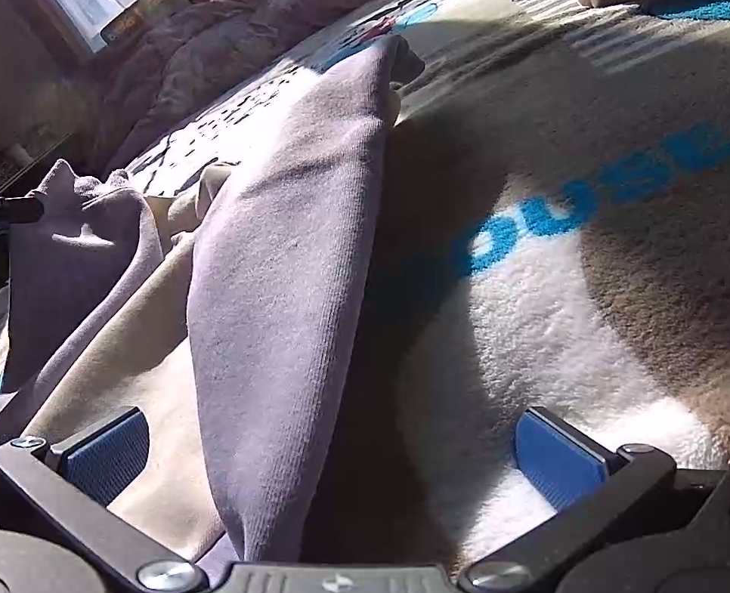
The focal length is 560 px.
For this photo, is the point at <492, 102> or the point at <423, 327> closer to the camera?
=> the point at <423, 327>
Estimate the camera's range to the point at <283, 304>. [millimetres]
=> 174 mm
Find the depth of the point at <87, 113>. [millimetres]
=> 1844 mm
